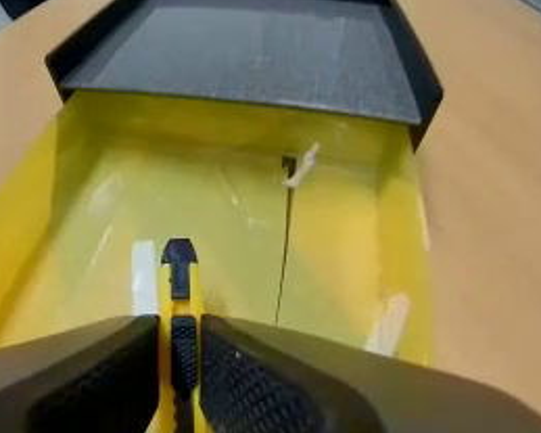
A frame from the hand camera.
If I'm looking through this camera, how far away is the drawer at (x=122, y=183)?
183 millimetres
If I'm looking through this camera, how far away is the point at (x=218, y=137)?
194 millimetres
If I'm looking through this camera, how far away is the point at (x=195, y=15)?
192 millimetres
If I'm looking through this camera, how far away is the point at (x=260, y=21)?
190 millimetres
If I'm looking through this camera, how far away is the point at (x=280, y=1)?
209 millimetres
